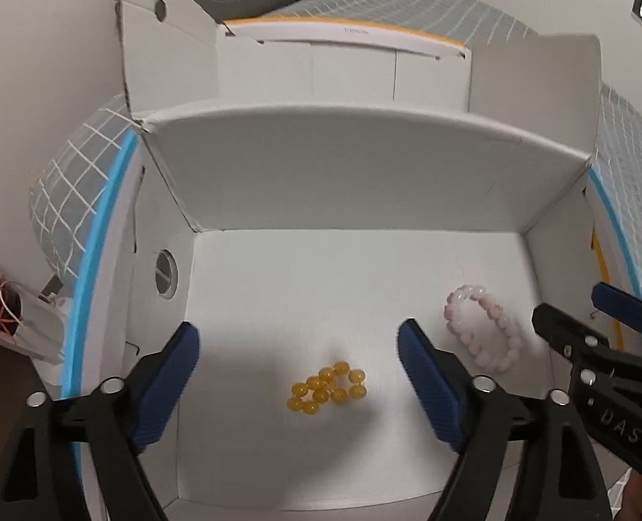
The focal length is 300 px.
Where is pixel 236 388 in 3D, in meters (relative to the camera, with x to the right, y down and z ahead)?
(-0.058, 0.091, 0.189)

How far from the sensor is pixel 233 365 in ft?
0.642

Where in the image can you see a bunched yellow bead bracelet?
(328, 389)

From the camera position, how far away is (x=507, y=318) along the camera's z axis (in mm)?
219

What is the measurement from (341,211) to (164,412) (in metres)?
0.185

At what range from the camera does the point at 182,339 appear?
92mm

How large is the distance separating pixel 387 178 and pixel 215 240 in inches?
5.71

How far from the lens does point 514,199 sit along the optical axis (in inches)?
8.33

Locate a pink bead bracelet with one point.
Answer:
(484, 327)

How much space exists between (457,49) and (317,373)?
43.3cm

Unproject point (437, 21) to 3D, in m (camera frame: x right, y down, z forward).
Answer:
(0.338, -0.648, 0.570)

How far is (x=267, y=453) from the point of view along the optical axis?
170 millimetres

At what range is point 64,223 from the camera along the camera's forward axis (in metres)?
0.236

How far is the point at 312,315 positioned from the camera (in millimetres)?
216

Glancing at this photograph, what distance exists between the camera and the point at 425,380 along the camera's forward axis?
0.281 ft

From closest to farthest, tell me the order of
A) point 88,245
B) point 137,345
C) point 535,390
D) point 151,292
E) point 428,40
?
point 88,245
point 137,345
point 151,292
point 535,390
point 428,40

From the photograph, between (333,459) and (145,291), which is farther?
(333,459)

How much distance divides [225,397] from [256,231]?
134 millimetres

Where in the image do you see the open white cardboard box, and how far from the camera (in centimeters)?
(348, 185), 19.8 centimeters
